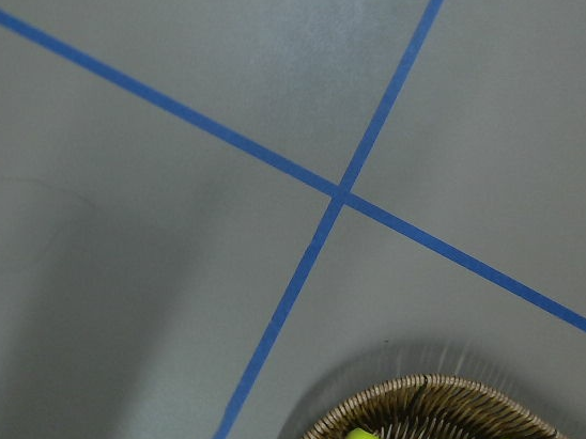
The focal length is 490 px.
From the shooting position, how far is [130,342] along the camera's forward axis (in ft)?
1.113

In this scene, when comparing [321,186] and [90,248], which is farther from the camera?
[321,186]

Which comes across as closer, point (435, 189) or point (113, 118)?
point (113, 118)

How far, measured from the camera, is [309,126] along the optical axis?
0.369 metres

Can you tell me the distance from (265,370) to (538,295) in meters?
0.221

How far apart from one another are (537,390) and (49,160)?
40.2 centimetres

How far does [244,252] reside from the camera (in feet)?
1.167

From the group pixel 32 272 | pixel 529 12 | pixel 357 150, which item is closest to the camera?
pixel 32 272

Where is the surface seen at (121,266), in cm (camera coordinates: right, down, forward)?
(-12.0, 3.3, 34.1)

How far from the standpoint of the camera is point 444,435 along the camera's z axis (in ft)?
1.178

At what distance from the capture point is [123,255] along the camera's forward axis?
1.121 ft

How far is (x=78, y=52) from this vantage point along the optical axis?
0.344 m

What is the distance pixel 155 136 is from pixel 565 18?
342 millimetres

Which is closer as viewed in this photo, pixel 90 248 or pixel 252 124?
pixel 90 248

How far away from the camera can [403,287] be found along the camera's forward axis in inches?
14.73

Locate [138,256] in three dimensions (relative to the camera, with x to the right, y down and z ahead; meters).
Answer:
(-0.109, 0.026, 0.343)

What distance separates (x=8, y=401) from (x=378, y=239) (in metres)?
0.281

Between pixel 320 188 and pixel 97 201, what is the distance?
15.9cm

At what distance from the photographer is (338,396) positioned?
0.361m

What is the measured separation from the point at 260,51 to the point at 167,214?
0.138m

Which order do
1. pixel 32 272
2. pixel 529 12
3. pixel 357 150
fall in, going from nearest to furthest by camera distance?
pixel 32 272 → pixel 357 150 → pixel 529 12

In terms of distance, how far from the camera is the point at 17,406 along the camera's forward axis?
0.325 meters

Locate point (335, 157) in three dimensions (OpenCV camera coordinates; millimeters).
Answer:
(32, -46, 371)
